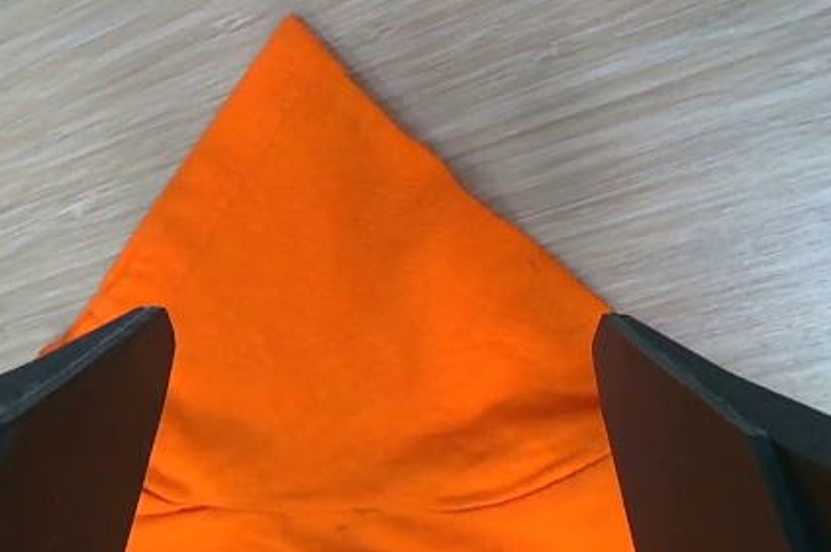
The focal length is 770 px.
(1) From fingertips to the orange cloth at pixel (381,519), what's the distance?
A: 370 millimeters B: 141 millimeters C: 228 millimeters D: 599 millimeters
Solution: B
